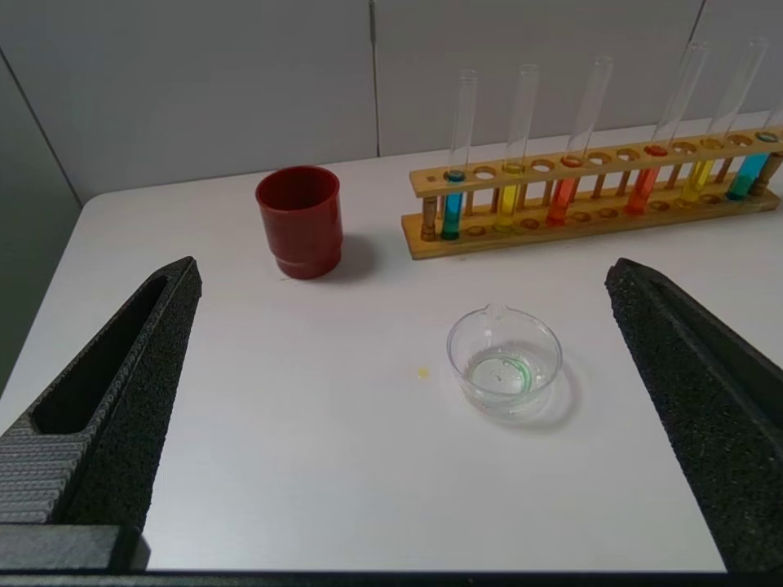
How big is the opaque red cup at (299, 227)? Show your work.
Physical size ~ 11.4 cm
Edges: (296, 166), (303, 278)
Size in the image = sqrt((303 - 296)**2 + (278 - 166)**2) = 112 px
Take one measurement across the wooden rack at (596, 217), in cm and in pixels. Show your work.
Physical size ~ 39.3 cm
Edges: (403, 216), (777, 168)
Size in the image = sqrt((777 - 403)**2 + (216 - 168)**2) = 377 px
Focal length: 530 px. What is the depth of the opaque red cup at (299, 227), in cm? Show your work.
Depth = focal length * physical size / size in the image = 530 * 11.4 / 112 = 53.9 cm
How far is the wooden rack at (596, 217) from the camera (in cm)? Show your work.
Depth = focal length * physical size / size in the image = 530 * 39.3 / 377 = 55.2 cm
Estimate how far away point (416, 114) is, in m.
0.679
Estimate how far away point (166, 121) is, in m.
0.640
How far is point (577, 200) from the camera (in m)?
0.588
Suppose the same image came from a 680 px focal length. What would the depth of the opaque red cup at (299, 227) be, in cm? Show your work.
Depth = focal length * physical size / size in the image = 680 * 11.4 / 112 = 69.2 cm
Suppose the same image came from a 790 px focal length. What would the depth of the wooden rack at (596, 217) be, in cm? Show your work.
Depth = focal length * physical size / size in the image = 790 * 39.3 / 377 = 82.4 cm
